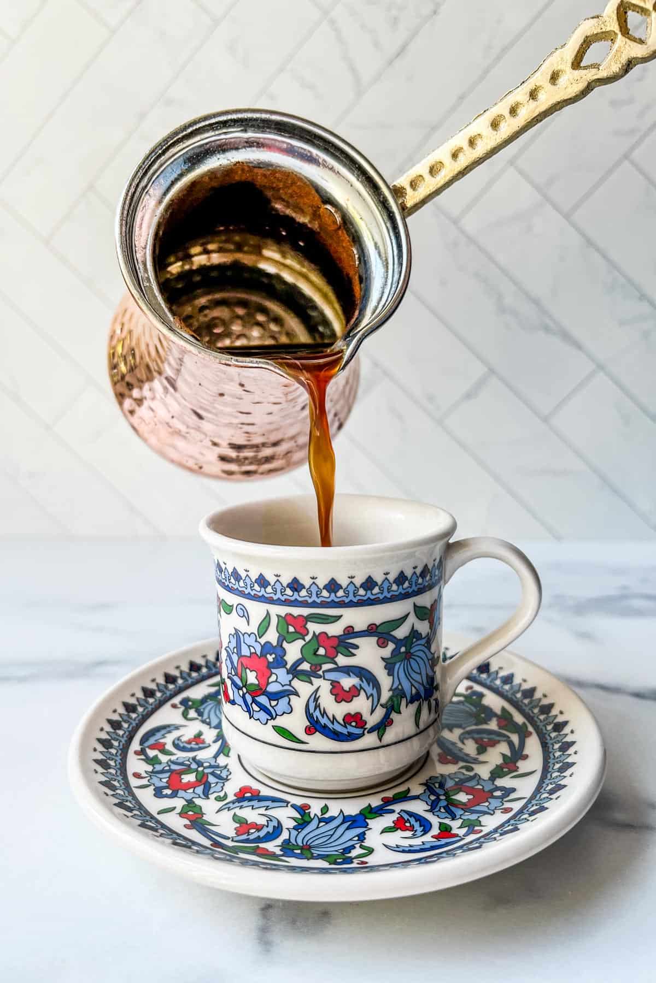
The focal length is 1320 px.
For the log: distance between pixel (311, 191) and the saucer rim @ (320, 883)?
approx. 18.8 cm
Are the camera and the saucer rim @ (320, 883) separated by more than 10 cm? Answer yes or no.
yes
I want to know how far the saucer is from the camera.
approx. 29.5 cm
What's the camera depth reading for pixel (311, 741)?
approx. 31.3 cm
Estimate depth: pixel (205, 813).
approx. 30.5 cm
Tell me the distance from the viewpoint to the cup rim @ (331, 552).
approx. 30.3 cm
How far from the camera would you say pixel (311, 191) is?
approx. 36.3 cm
